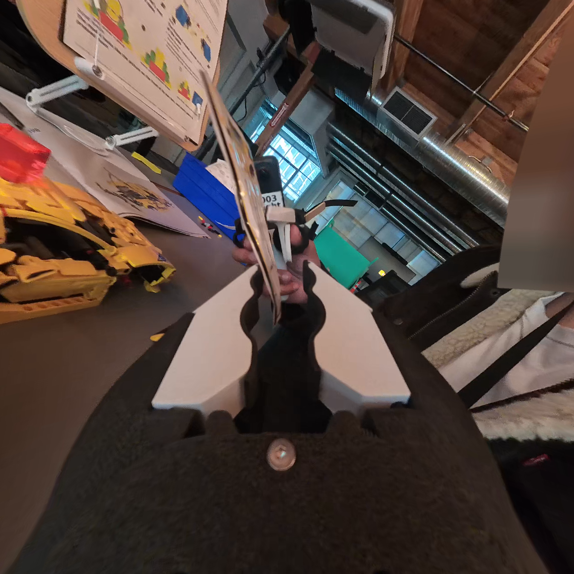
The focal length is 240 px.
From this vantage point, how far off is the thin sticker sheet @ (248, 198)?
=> 4.1 inches
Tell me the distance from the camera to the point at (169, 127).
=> 18.8 inches
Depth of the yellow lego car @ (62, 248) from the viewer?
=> 7.4 inches
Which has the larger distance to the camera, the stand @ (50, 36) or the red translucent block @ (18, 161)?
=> the stand
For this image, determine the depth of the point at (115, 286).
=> 9.6 inches
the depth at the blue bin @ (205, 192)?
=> 26.6 inches
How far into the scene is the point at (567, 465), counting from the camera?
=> 6.1 inches
